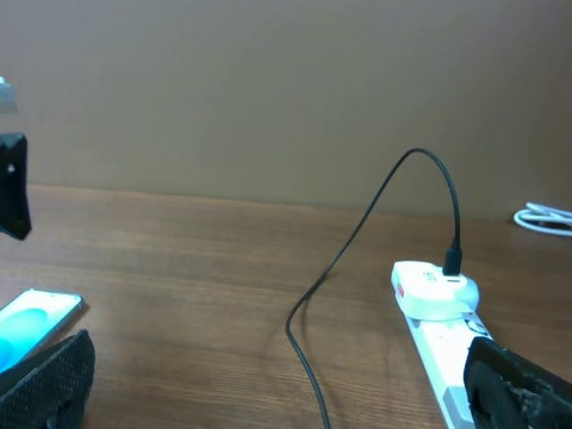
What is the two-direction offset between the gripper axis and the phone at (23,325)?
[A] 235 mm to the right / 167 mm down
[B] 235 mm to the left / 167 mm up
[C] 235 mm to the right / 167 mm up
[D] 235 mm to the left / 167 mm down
[D] 235 mm to the left / 167 mm down
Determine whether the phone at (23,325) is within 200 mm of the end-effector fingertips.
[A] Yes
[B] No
[B] No
